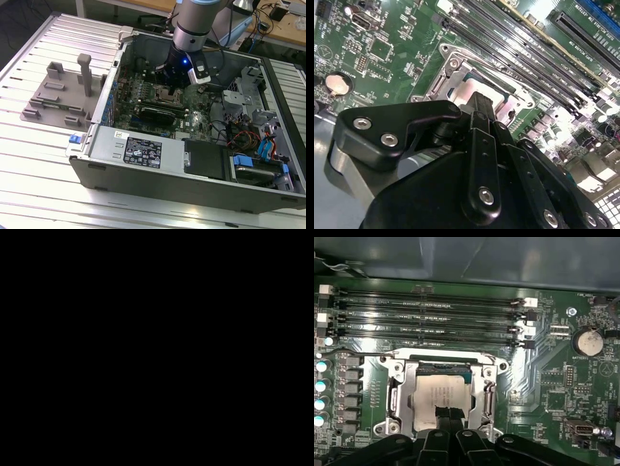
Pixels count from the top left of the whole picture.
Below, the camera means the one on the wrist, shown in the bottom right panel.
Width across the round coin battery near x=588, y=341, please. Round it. 0.02 meters
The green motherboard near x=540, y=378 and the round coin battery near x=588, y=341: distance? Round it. 0.05 meters
